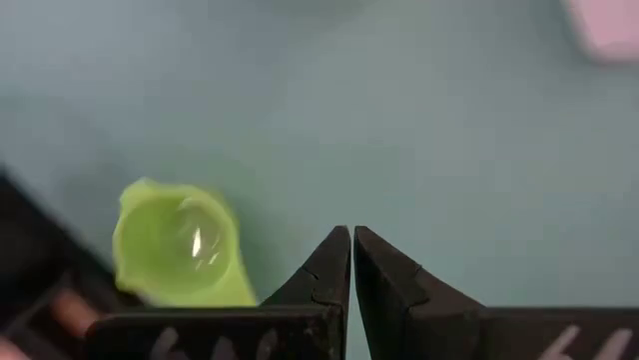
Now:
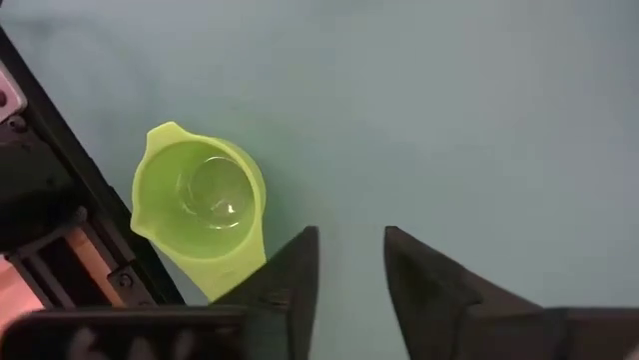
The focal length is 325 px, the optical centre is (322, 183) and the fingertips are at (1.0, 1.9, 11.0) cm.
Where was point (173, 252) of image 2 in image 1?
[163, 294]
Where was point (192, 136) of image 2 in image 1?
[162, 190]
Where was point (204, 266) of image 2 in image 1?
[194, 300]
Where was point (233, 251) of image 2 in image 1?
[218, 282]
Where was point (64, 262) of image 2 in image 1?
[54, 327]
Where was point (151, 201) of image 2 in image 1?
[133, 254]
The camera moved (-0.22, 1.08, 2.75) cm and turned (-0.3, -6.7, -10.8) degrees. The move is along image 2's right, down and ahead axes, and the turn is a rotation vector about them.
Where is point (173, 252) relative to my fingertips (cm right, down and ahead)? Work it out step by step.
In image 1: (163, 294)
Lens distortion: small
With the camera's turn undone = (163, 294) rotated by (0.3, 6.7, 10.8) degrees = (191, 260)
Disparity in x = 191 - 173 = 18 px
Pixels from centre = 191 - 322 = -131 px
Depth = (focal length × move right - pixels from centre × move ahead) / disparity = (325 × (-0.22) - (-131) × 2.75) / 18 = (-71.5 - (-360.25)) / 18 = 288.75 / 18 = 16.0 cm
Right of the camera = (x - centre x) × depth / focal length = (173 - 322) × 16.0 / 325 = -7.3 cm
Down from the camera = (y - centre y) × depth / focal length = (252 - 183) × 16.0 / 325 = 3.4 cm
Offset = (right, down, depth) - fingertips = (-7.3, 3.4, 16.0) - (1.0, 1.9, 11.0) = (-8.3, 1.5, 5.0) cm
If I closed now, would that point be between the fingertips? no
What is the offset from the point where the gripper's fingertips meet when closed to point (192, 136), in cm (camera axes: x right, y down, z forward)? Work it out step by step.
In image 1: (162, 190)
Lens distortion: small
With the camera's turn undone = (162, 190) rotated by (0.3, 6.7, 10.8) degrees = (208, 163)
Disparity in y = 163 - 136 = 27 px
Pixels from centre = 163 - 183 = -20 px
Depth = (focal length × move down - pixels from centre × move ahead) / disparity = (325 × 1.08 - (-20) × 2.75) / 27 = (351 - (-55)) / 27 = 406 / 27 = 15.0 cm
Right of the camera = (x - centre x) × depth / focal length = (192 - 322) × 15.0 / 325 = -6.0 cm
Down from the camera = (y - centre y) × depth / focal length = (136 - 183) × 15.0 / 325 = -2.2 cm
Offset = (right, down, depth) - fingertips = (-6.0, -2.2, 15.0) - (1.0, 1.9, 11.0) = (-7.0, -4.1, 4.0) cm
If I closed now, would that point be between the fingertips? no
